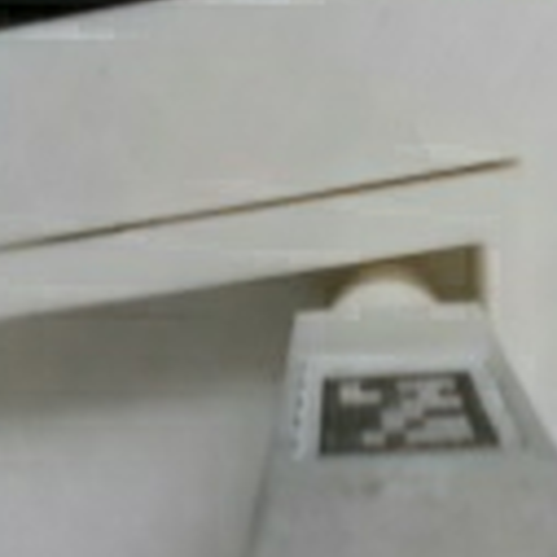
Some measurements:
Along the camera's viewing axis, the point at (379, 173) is 114 millimeters out.
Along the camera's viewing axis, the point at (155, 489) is 152 millimeters out.
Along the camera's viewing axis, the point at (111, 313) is 151 millimeters out.
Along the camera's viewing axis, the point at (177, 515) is 151 millimeters out.
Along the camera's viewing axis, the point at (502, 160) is 111 millimeters out.
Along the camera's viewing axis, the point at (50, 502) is 156 millimeters out.
